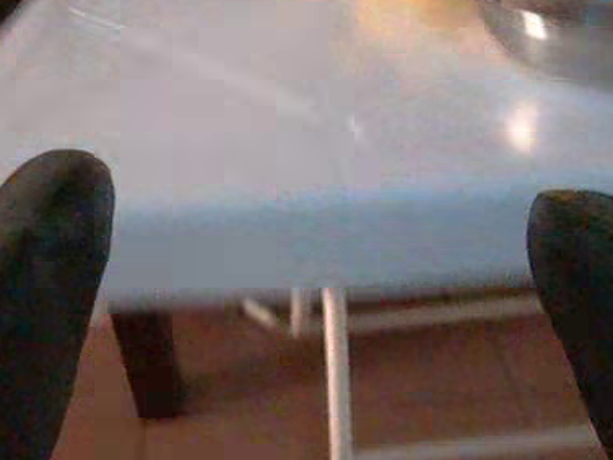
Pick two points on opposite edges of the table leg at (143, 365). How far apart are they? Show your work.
Actual span ≈ 7.0 cm
Edges: (126, 369), (175, 359)
Span in the image = sqrt((175 - 126)^2 + (369 - 359)^2) = 50 px
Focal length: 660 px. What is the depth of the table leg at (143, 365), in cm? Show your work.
Distance from the camera = focal length * actual span / span in the image = 660 * 7.0 / 50 = 92.4 cm
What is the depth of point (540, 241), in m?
0.099
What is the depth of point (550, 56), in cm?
27.3
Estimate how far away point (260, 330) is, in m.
1.125
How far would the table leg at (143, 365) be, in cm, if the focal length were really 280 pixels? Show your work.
Distance from the camera = focal length * actual span / span in the image = 280 * 7.0 / 50 = 39.2 cm
